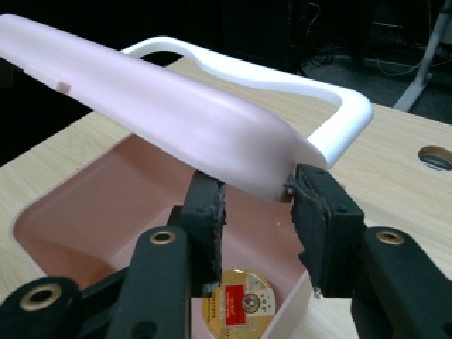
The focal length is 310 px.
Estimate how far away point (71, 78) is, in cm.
11.3
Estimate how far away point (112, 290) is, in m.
0.063
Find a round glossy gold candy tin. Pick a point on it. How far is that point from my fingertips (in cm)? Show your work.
Where the fingertips would meet: at (256, 187), depth ~ 11.2 cm
Round glossy gold candy tin: at (240, 307), depth ~ 28.1 cm
Forward = object depth - fingertip depth = 28.1 - 11.2 = 16.9 cm
Right of the fingertips ~ -0.1 cm
Down from the fingertips ~ 12.0 cm
Distance = sqrt(forward**2 + right**2 + down**2) = sqrt(16.9**2 + (-0.1)**2 + 12.0**2) = 20.7 cm
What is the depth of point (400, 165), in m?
0.417
